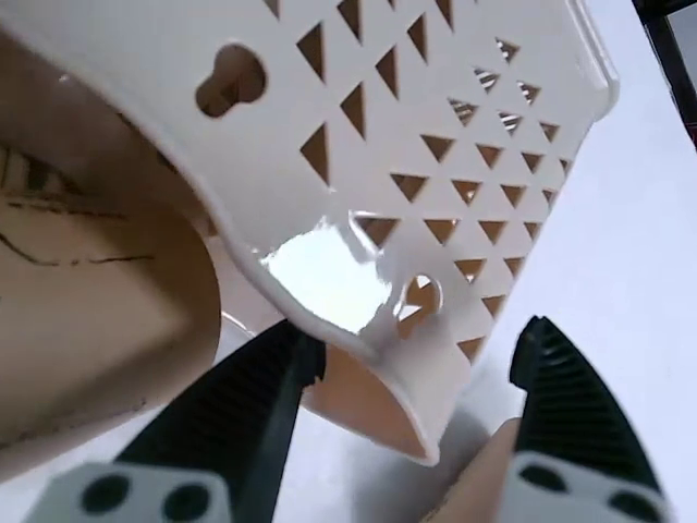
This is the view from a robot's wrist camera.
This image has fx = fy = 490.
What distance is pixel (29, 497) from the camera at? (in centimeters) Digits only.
13.9

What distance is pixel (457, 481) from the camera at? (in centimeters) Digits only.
22.6

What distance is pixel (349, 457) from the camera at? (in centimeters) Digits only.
20.0

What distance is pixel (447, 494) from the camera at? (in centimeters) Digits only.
22.4

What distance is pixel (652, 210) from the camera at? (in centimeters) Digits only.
36.0

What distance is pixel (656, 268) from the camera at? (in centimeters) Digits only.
35.6

